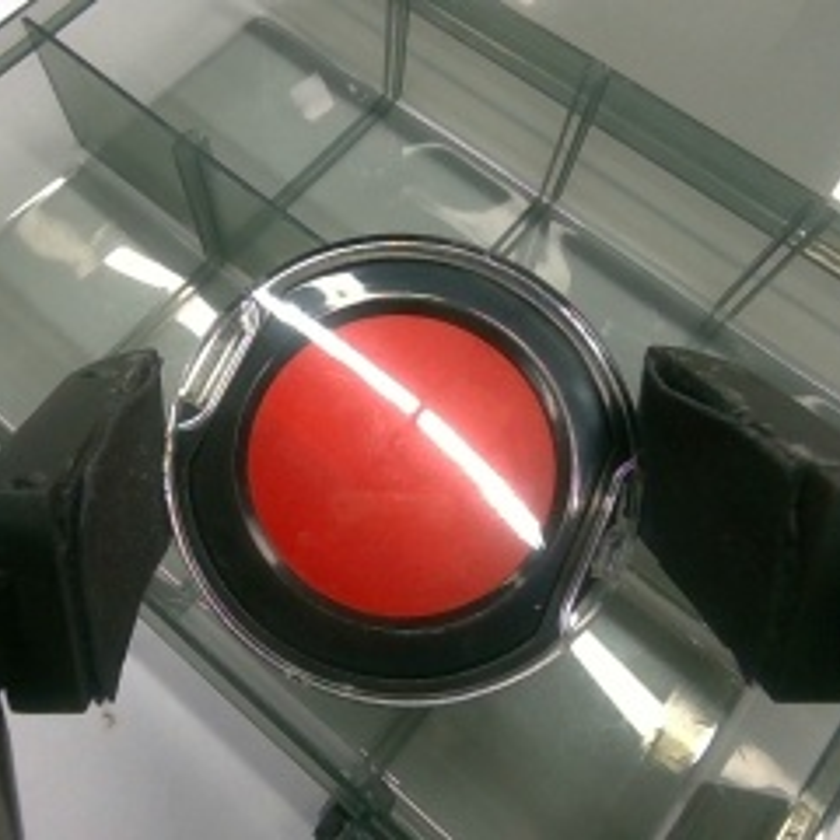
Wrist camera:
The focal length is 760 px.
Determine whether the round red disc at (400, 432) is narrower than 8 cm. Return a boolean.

True

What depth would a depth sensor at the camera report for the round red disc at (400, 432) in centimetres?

8.8 cm.

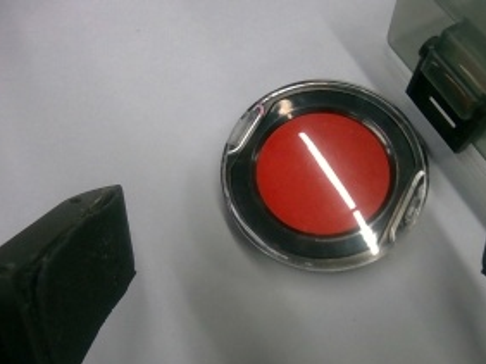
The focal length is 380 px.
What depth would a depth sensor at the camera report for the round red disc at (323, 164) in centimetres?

11.1 cm.

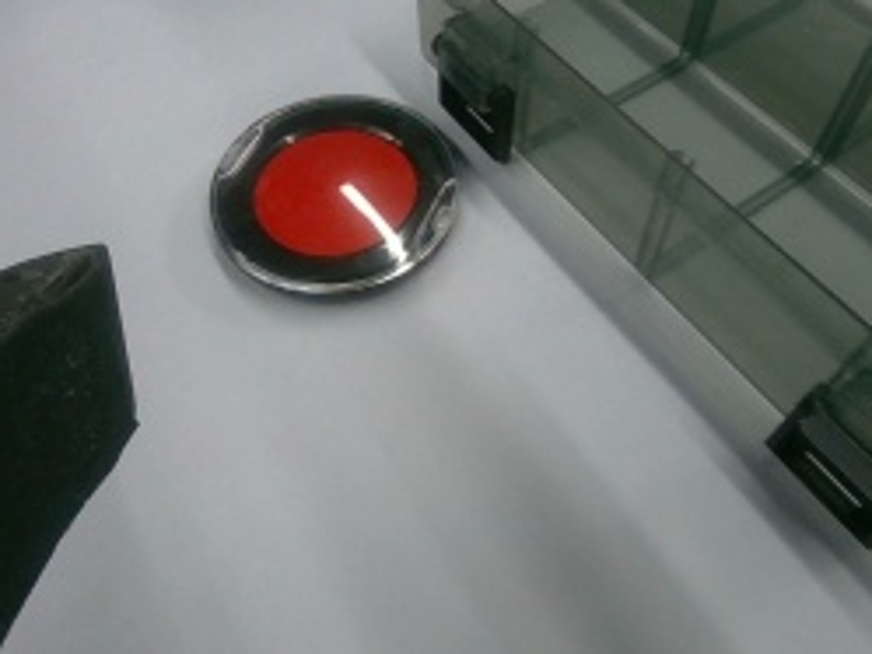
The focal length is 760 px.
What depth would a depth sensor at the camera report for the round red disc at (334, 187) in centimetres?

18.7 cm.

